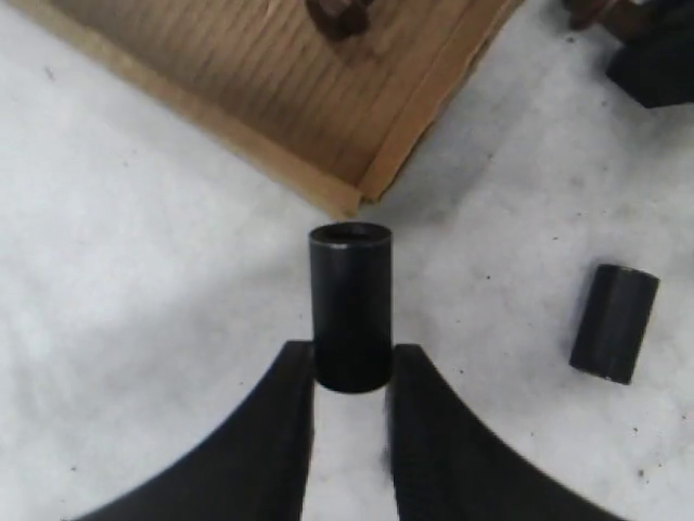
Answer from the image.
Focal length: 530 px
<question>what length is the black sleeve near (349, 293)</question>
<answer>3.7 cm</answer>
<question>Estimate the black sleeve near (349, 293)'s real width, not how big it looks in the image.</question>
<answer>1.7 cm</answer>
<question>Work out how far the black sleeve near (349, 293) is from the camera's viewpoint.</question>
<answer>11.0 cm</answer>
